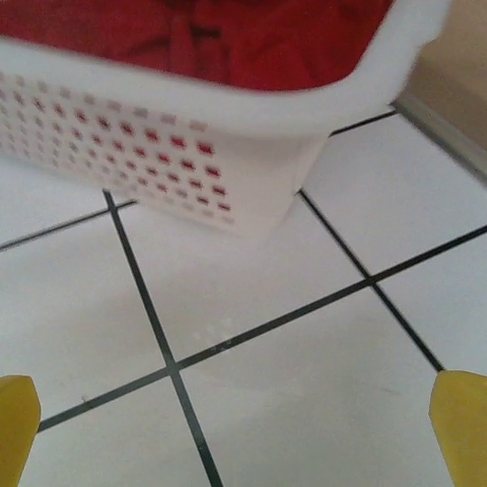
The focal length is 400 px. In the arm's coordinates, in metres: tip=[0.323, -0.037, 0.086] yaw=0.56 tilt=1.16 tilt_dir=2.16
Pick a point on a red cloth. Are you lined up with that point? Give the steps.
Red cloth: at (205, 41)
Going straight down, the gripper lands at: (247, 462)
Error right in the image ≈ -0.014 m
Error up in the image ≈ 0.215 m
Image right, in the arm's axes = (cos(yaw), sin(yaw)) = (cos(0.56), sin(0.56)) = (0.847, 0.531)
Image up, in the arm's axes = (-sin(yaw), cos(yaw)) = (-0.531, 0.847)
Move = error right · image right + error up · image up = -0.014 · (0.847, 0.531) + 0.215 · (-0.531, 0.847) = (-0.126, 0.175) m
New position = tip + move = (0.323, -0.037) + (-0.126, 0.175) = (0.197, 0.138) m
Distance to move = √((-0.126)² + 0.175²) = 0.216 m
Lined up (within 0.02 m)? 0.216 ≥ 0.02, so no
